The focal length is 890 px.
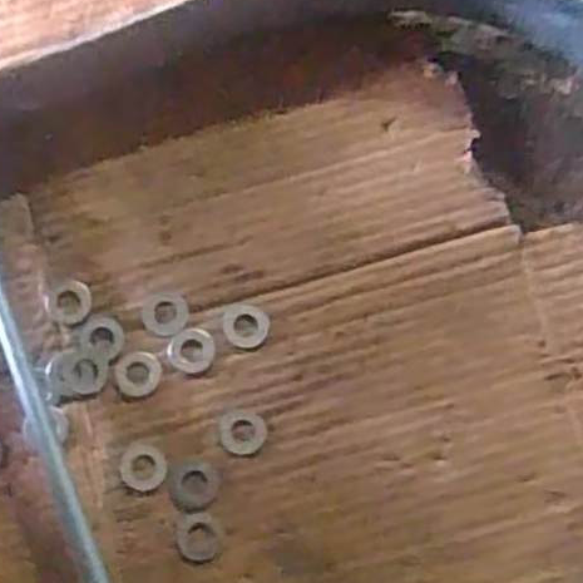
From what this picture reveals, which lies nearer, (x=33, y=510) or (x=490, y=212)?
(x=33, y=510)

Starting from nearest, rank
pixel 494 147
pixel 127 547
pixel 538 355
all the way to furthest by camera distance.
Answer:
pixel 127 547 → pixel 538 355 → pixel 494 147

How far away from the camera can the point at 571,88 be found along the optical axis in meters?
0.555

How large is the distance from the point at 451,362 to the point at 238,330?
116mm

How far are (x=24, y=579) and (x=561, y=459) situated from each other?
0.287m

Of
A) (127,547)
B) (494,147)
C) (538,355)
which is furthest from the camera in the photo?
(494,147)

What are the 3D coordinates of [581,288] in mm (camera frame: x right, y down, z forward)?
(156, 1, 504)

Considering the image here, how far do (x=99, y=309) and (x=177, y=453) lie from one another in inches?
3.56

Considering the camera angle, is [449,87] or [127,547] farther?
[449,87]

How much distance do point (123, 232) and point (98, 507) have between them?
0.501 feet

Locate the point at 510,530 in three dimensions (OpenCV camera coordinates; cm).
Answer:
(11.3, 12.5, 45.8)

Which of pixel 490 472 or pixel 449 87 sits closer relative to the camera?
pixel 490 472

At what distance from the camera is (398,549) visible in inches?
17.78

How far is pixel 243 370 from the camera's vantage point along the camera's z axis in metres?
0.476

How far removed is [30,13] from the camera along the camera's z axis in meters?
0.544

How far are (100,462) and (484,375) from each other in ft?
0.689

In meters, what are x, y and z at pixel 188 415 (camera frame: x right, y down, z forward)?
(-0.055, 0.067, 0.466)

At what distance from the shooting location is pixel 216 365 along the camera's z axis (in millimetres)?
475

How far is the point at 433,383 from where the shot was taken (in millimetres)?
482

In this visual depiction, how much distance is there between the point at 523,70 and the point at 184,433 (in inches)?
11.55

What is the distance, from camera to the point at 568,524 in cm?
46.0

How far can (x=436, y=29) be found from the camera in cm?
55.6

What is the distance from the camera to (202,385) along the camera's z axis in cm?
47.1
